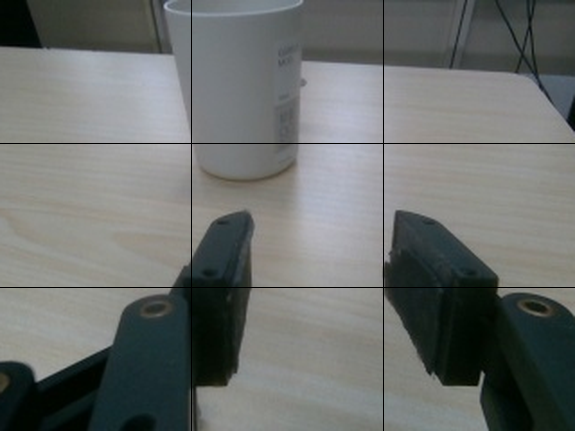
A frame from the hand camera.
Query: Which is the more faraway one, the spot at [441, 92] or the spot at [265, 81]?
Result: The spot at [441, 92]
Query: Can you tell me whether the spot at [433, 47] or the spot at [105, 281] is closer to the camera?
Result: The spot at [105, 281]
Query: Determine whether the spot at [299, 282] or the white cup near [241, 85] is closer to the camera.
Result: The spot at [299, 282]
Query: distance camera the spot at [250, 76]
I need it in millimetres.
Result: 206 mm
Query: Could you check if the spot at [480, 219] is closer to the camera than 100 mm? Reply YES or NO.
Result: NO
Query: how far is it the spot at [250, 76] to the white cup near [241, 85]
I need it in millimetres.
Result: 7 mm
